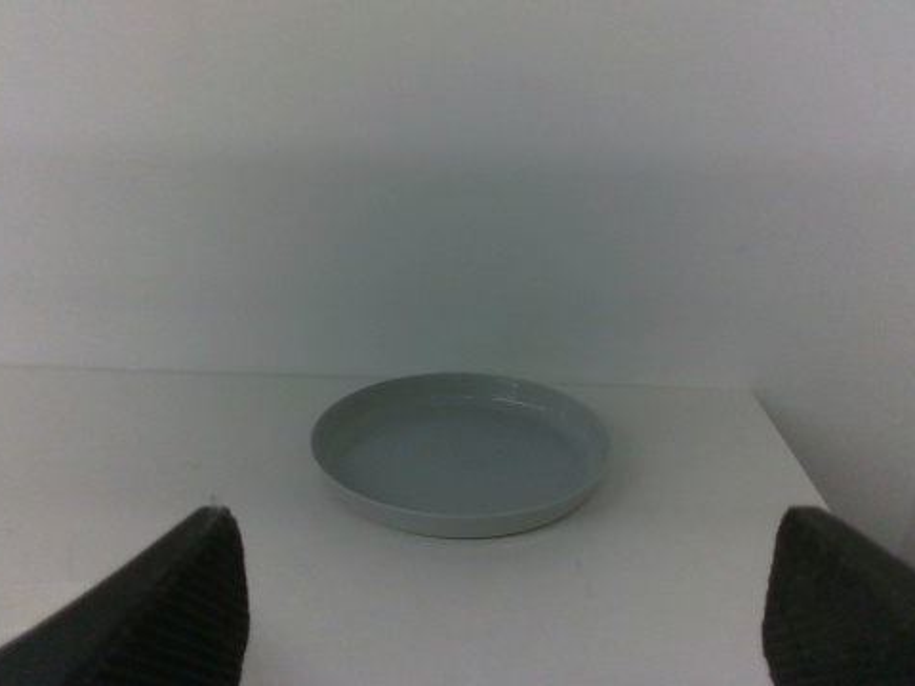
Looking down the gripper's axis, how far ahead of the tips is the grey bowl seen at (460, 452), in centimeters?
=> Close to 39.7 centimeters.
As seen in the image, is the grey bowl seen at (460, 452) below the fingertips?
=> No.
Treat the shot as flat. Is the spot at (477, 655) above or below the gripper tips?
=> The spot at (477, 655) appears below the gripper tips in the shot.
